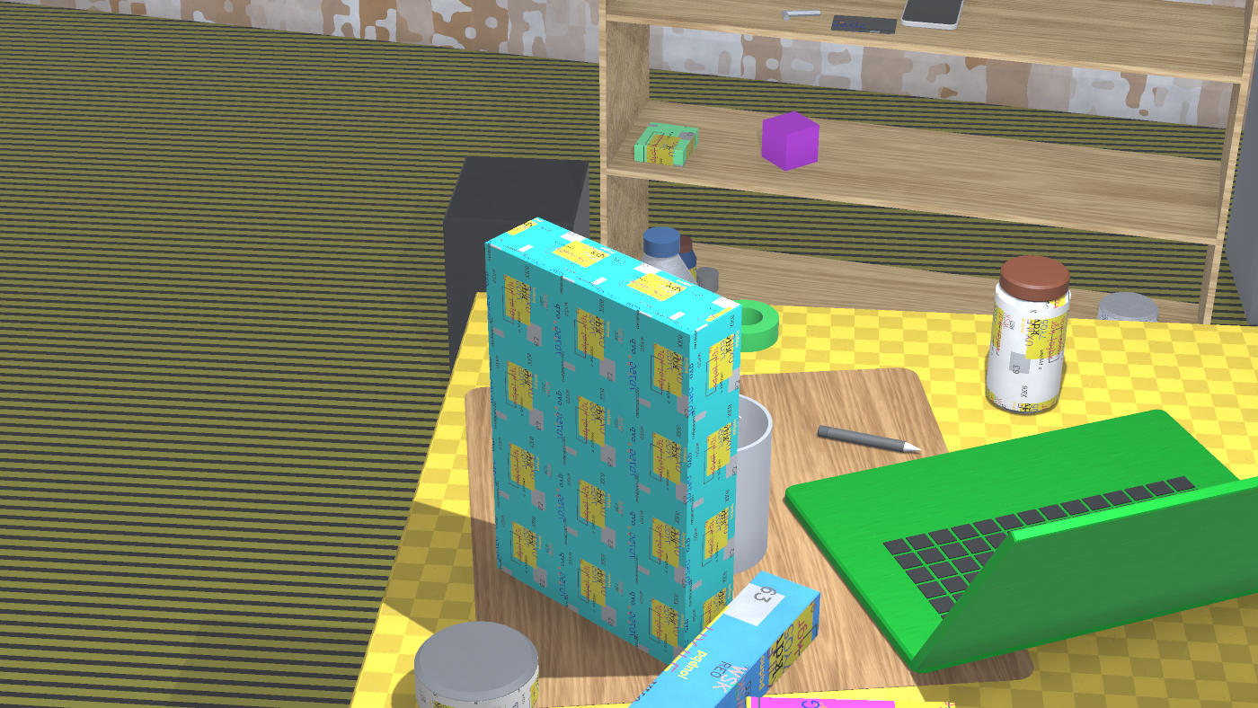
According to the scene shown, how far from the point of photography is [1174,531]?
140.6 centimetres

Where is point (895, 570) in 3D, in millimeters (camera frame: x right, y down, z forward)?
(197, 161, 1600)

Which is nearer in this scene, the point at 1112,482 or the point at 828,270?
the point at 1112,482

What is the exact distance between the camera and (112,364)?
3537 millimetres

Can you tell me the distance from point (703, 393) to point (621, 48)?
172.3cm

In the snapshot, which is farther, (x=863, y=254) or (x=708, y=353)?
(x=863, y=254)

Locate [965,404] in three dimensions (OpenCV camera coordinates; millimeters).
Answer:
(284, 43, 1823)

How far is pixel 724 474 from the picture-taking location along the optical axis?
1463 millimetres

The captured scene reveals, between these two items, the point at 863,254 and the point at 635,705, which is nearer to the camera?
the point at 635,705

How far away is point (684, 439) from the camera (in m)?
1.417

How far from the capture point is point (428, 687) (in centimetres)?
145.4

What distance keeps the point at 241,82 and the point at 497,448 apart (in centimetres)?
311.2

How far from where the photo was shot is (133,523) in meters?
3.150

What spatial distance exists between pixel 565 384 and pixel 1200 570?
0.461 meters

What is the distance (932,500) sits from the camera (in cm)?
167.8

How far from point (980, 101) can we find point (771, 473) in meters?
2.837

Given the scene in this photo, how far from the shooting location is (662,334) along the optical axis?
1391 millimetres
